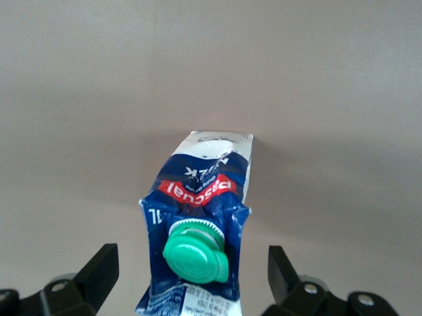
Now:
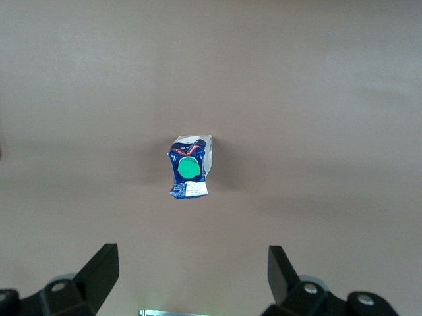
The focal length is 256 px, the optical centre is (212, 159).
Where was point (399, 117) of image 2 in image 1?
out of view
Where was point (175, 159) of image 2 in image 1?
[159, 220]
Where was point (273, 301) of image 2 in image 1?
on the gripper
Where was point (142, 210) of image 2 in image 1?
[122, 244]
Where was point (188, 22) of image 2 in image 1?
out of view
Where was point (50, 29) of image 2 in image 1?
out of view
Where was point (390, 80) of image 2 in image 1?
out of view
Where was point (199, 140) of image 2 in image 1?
[232, 157]
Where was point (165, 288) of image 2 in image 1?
out of view
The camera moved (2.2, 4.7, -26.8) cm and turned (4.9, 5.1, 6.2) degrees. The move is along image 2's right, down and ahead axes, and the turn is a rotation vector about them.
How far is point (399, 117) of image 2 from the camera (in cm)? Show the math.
Match in image 1: out of view, so can't triangulate
Depth ≈ 55.5 cm
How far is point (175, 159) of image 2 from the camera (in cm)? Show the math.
Match in image 1: (159, 220)
Lens distortion: small
Corrected for the turn = (159, 220) rotated by (-4.9, -5.1, -6.2) degrees = (142, 252)
Disparity in y = 252 - 159 = 93 px
Pixels from centre = 252 - 159 = 93 px
Depth = (focal length * move down - pixels from centre * move ahead) / disparity = (256 * 4.7 - 93 * (-26.8)) / 93 = (1203.2 - (-2492.4)) / 93 = 3695.6 / 93 = 39.7 cm
